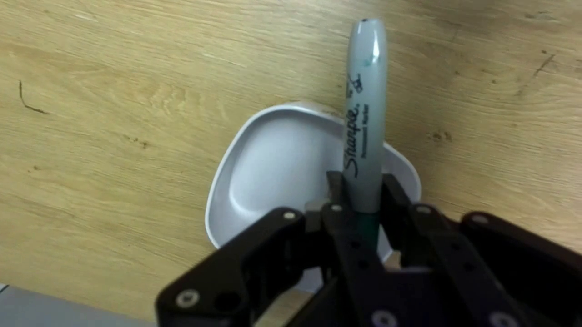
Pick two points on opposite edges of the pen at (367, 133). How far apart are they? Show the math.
True size: about 1.8 cm
Endpoints: (344, 132), (384, 134)
Size in pixels = sqrt((384 - 344)^2 + (134 - 132)^2) = 40 px
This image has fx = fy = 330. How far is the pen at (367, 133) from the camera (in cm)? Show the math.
Depth = focal length * true size / size in pixels = 330 * 1.8 / 40 = 14.8 cm
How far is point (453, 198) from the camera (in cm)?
36.9
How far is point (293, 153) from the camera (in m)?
0.350
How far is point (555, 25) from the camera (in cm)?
29.5
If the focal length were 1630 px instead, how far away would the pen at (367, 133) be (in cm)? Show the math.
Depth = focal length * true size / size in pixels = 1630 * 1.8 / 40 = 73.3 cm
